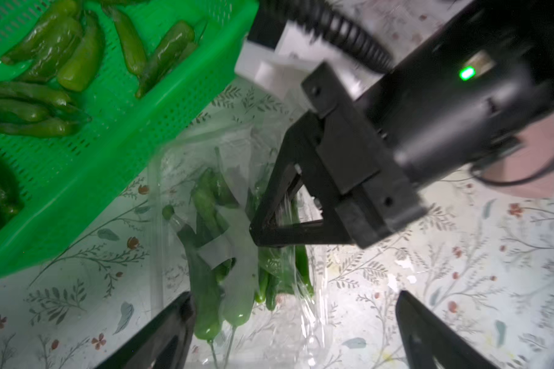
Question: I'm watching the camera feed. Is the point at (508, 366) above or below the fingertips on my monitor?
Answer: Below.

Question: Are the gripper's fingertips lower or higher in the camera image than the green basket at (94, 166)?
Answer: Lower.

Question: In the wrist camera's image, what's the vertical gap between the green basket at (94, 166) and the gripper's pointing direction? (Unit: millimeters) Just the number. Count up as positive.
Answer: 36

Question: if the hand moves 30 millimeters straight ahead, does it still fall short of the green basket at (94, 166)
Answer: Yes.

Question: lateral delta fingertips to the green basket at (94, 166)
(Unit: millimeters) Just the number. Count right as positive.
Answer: -131

